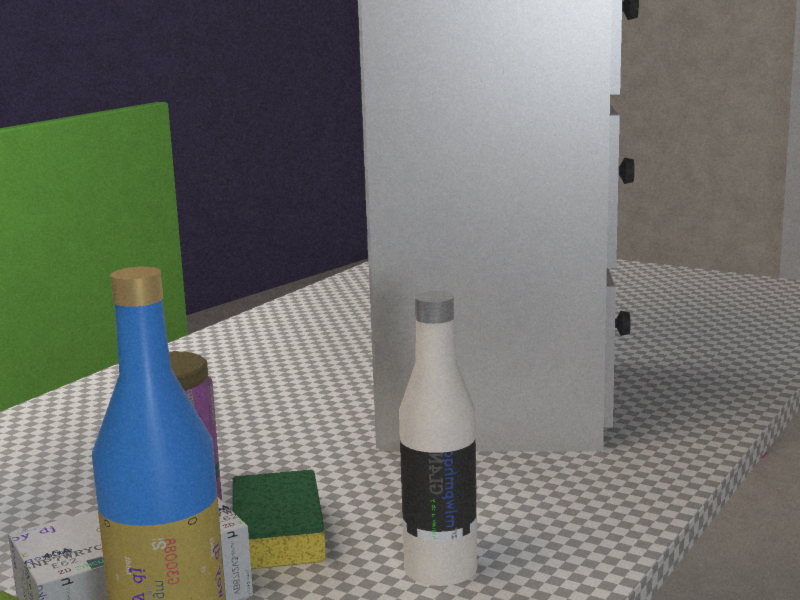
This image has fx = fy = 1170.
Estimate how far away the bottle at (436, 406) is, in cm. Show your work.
Physical size ≈ 23.6 cm
Edges: (433, 291), (442, 585)
Size in pixels = sqrt((442 - 433)^2 + (585 - 291)^2) = 294 px
Distance from the camera = focal length * physical size / size in pixels = 1170 * 23.6 / 294 = 93.9 cm
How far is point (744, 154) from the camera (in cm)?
419.4
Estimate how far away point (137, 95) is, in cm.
437.1
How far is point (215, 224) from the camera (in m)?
4.77
